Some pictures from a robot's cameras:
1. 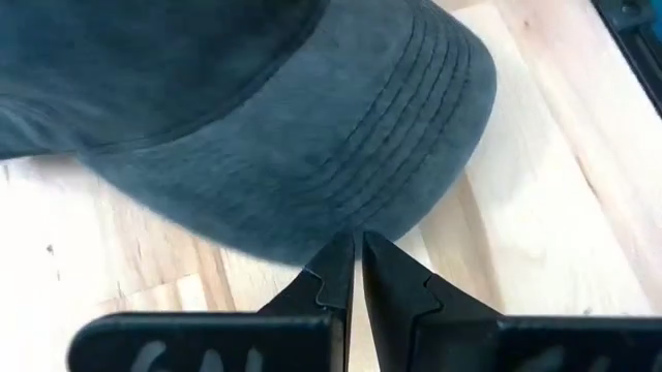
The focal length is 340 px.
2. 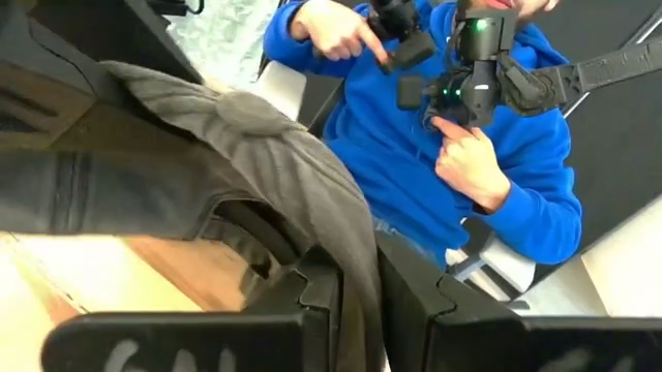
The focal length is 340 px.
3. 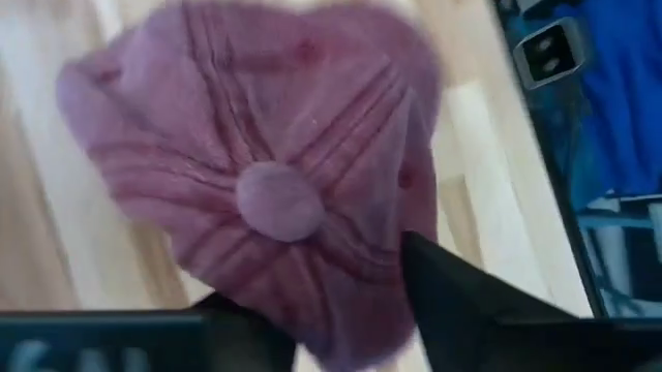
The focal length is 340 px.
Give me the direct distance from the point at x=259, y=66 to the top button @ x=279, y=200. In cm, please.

~4.1 centimetres

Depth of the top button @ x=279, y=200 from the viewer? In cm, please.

~8.7 centimetres

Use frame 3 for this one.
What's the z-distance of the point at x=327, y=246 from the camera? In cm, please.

~9.2 centimetres

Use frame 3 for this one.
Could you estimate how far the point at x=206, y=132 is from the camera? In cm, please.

~9.1 centimetres

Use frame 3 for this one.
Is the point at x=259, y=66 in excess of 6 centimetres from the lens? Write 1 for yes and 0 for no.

1

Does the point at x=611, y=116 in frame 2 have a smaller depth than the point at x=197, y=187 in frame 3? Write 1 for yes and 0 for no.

0

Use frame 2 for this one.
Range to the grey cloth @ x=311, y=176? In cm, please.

~9.1 centimetres

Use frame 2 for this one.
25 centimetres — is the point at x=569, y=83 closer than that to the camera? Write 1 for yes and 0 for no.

0

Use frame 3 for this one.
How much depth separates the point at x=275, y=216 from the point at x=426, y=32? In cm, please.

~18.8 centimetres

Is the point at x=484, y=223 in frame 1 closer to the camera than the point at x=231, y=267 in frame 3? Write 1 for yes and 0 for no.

0

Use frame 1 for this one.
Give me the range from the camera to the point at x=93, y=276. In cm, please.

~13.6 centimetres

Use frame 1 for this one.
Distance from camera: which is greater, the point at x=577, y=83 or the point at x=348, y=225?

the point at x=577, y=83

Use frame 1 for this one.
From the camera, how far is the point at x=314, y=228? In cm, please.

~13.0 centimetres

